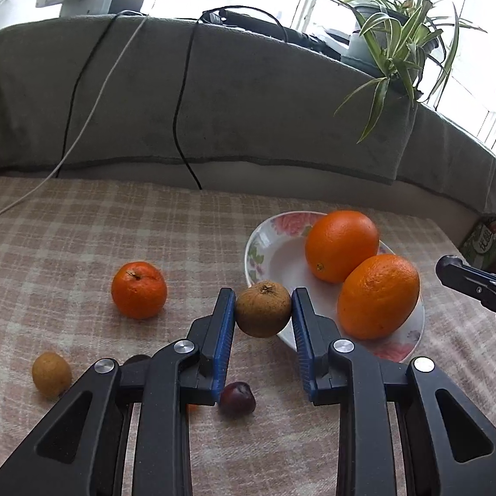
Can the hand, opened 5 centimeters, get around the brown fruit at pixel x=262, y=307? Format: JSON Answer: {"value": true}
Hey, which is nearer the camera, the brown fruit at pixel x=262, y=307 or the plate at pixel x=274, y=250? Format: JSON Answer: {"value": "brown fruit"}
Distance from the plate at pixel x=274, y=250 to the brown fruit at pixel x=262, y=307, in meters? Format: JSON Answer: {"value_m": 0.13}
